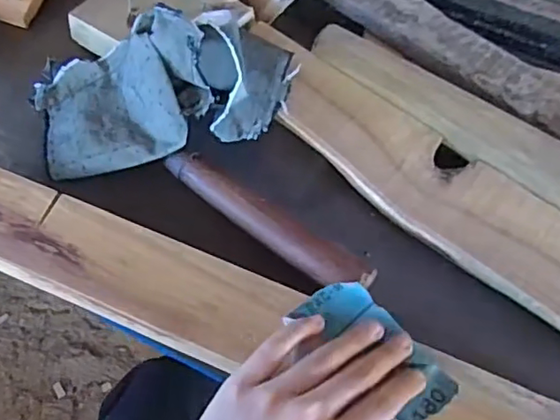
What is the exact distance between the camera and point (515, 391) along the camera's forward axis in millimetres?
358

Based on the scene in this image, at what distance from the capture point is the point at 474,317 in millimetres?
403

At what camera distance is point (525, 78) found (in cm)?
49.5

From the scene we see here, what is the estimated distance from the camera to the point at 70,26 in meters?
0.455

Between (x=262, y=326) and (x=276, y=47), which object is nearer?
(x=262, y=326)

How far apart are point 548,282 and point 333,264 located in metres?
0.145

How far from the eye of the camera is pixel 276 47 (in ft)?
1.450

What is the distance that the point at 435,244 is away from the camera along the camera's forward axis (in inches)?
16.13

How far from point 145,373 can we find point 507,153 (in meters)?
0.427

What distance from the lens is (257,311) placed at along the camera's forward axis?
0.347m

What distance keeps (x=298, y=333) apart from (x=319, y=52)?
22.9 cm

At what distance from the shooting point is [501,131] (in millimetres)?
439

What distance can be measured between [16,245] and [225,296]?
13.3 cm

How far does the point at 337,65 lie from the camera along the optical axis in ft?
1.472

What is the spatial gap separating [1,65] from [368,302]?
0.332 meters

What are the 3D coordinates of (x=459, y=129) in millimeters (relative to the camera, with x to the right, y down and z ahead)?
(123, -56, 442)

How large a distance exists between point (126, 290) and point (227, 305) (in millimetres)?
62

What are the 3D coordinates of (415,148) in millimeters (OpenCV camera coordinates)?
(93, -43, 438)

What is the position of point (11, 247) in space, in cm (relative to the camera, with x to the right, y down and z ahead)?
(-16.5, 2.3, 33.2)

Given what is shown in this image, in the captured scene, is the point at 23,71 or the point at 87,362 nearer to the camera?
the point at 23,71

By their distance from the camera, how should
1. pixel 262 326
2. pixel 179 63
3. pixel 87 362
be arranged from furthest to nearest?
pixel 87 362 → pixel 179 63 → pixel 262 326

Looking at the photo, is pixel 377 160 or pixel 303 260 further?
pixel 377 160

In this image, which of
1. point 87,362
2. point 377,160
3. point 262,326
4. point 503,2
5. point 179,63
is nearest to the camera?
point 262,326
